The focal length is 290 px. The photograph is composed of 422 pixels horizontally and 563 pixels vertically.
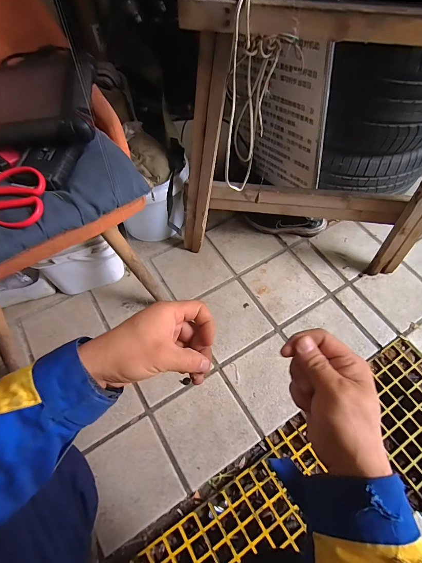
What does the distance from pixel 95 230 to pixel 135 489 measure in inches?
22.86

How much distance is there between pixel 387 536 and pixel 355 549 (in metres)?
0.030

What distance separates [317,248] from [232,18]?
68.8cm

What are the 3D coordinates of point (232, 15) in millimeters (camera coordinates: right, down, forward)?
(35, -435, 490)

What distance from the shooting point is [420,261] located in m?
0.995

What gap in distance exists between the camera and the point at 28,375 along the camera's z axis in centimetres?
26.4

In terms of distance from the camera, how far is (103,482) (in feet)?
2.122

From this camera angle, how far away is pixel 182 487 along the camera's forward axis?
2.089ft

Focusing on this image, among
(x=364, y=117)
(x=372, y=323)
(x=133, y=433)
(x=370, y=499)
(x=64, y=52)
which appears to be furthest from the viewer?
(x=372, y=323)

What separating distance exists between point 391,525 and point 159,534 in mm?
584

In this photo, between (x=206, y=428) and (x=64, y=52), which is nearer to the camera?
(x=64, y=52)

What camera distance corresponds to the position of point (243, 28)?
498 mm

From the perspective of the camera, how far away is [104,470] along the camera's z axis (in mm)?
659

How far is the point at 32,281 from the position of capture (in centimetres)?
80.9

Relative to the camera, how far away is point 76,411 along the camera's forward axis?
266mm

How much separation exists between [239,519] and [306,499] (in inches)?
17.62

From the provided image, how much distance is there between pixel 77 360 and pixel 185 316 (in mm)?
119

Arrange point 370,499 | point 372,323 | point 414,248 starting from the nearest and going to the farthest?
point 370,499 → point 372,323 → point 414,248

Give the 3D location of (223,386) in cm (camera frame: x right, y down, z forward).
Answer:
(3.2, 28.0, 75.6)

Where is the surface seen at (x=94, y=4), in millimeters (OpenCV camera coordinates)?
(-314, -740, 801)

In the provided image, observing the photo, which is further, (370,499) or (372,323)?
(372,323)

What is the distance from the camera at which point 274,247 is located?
100.0 centimetres

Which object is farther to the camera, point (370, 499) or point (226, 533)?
point (226, 533)
